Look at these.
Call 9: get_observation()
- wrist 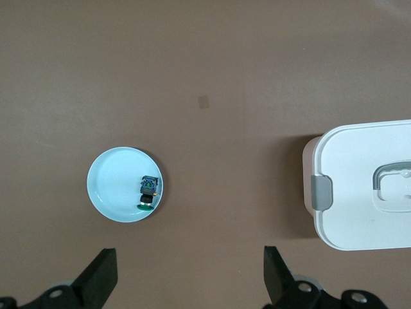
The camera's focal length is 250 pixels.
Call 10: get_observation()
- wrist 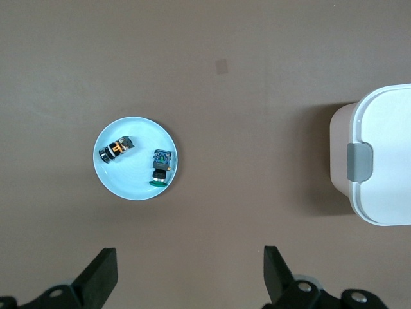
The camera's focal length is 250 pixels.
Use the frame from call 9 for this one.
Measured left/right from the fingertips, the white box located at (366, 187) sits 301 millimeters to the right.
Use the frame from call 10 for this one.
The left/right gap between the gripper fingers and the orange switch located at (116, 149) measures 181 millimeters to the left.
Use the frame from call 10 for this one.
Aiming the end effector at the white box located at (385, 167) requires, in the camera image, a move up.
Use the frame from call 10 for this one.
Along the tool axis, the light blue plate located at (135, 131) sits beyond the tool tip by 394 millimeters.
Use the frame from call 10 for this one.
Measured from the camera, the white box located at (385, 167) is 408 millimeters away.
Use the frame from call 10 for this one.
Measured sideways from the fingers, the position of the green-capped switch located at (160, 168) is 91 millimeters to the left.
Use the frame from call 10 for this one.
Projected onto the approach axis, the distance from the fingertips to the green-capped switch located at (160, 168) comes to 370 millimeters.
